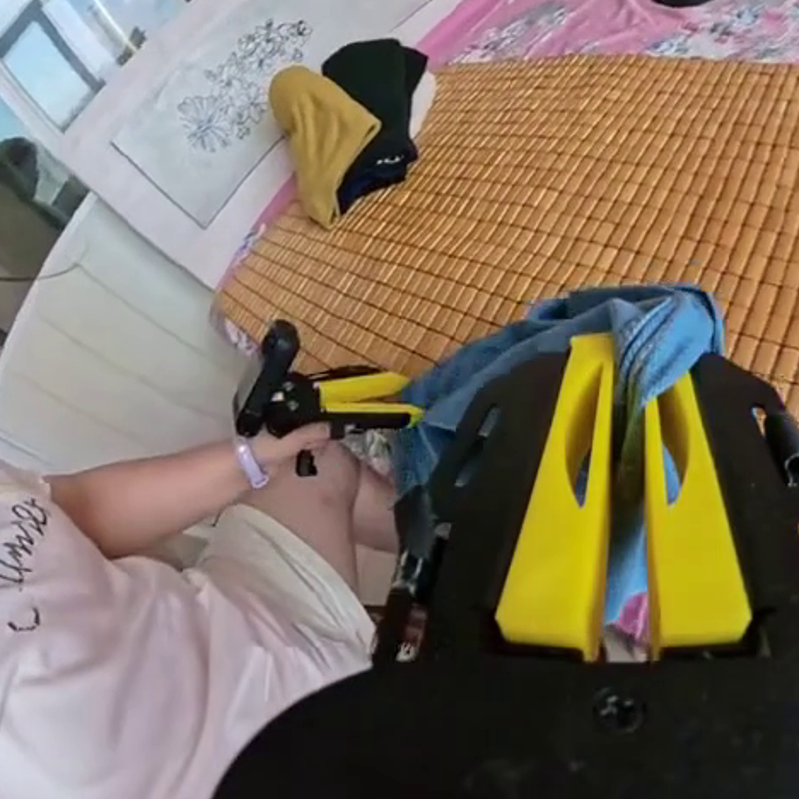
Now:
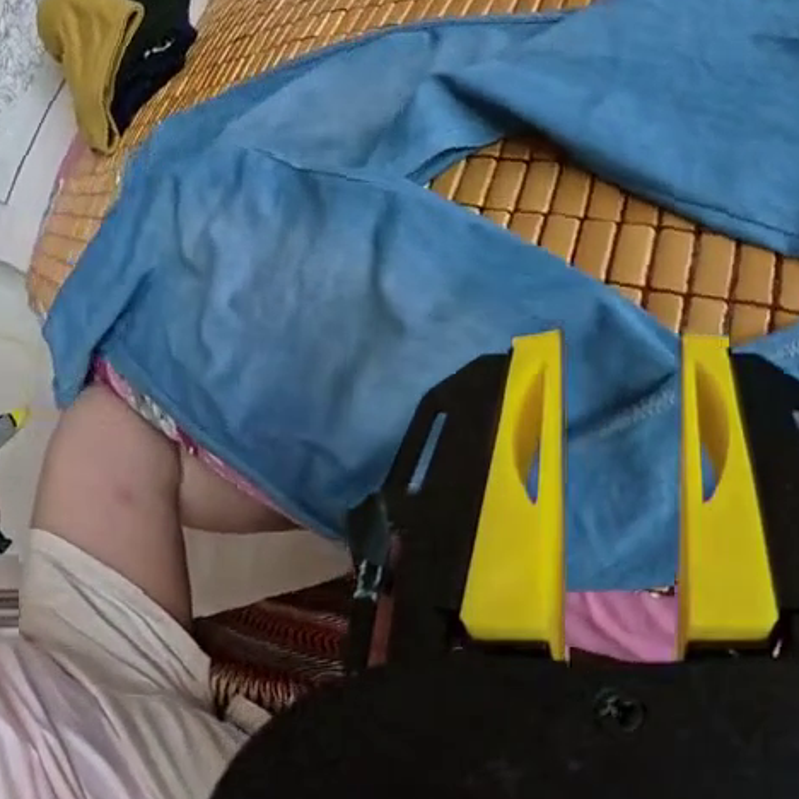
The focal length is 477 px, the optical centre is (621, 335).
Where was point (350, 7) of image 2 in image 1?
[561, 190]
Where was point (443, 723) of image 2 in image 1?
on the gripper
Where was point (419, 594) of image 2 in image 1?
on the gripper
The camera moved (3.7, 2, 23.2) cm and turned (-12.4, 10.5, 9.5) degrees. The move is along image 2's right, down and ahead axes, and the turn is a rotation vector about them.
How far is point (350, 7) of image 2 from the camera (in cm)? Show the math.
In image 1: (561, 190)
Lens distortion: too large to triangulate
Depth by eye ≈ 43.0 cm
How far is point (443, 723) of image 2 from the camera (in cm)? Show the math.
In image 1: it moves with the camera, so can't triangulate
Depth by eye ≈ 4.2 cm
